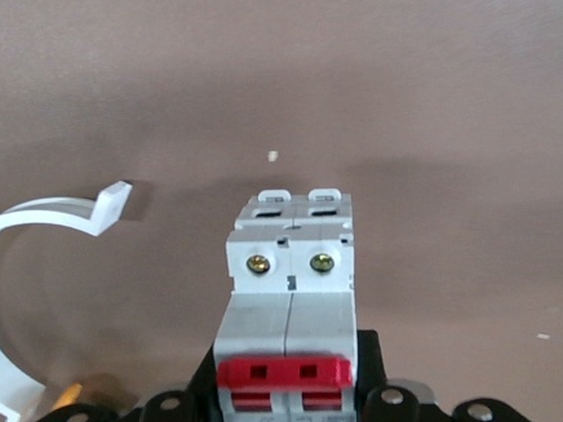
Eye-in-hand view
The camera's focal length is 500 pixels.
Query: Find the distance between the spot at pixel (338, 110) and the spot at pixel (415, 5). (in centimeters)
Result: 5.4 cm
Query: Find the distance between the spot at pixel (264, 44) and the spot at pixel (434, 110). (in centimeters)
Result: 7.9 cm
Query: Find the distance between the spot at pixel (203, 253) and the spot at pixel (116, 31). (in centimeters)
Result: 10.8 cm
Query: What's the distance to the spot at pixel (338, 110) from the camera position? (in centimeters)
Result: 21.6 cm
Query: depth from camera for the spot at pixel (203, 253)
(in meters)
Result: 0.248 m
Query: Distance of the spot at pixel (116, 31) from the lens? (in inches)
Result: 8.6 in
